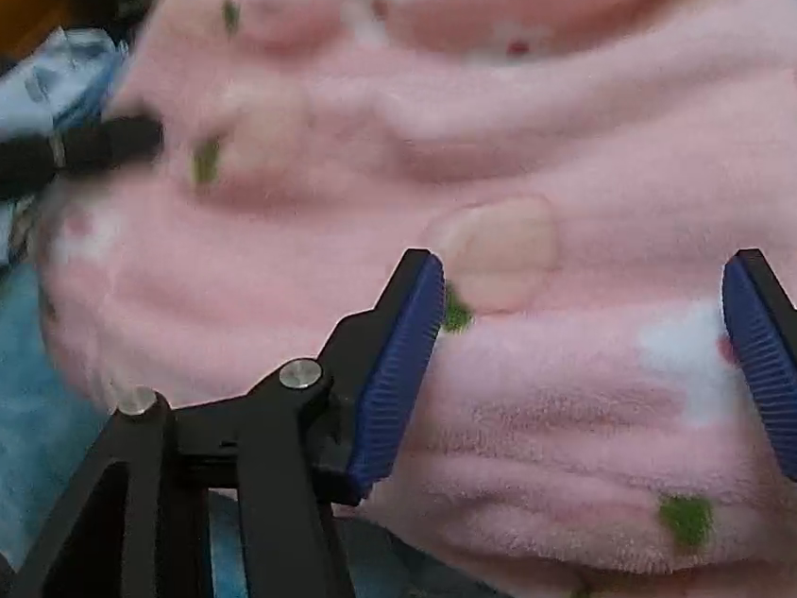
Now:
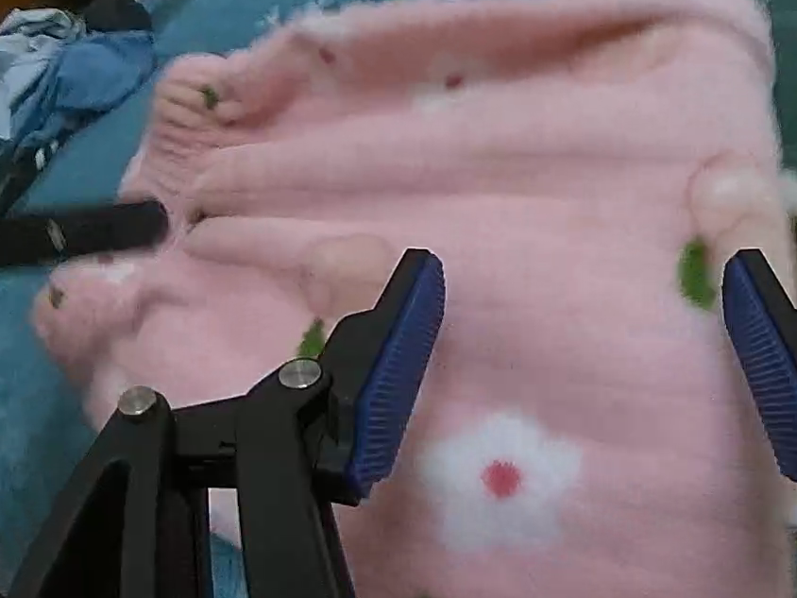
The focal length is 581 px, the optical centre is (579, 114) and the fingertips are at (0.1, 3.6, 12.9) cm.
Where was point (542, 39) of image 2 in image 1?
[601, 2]
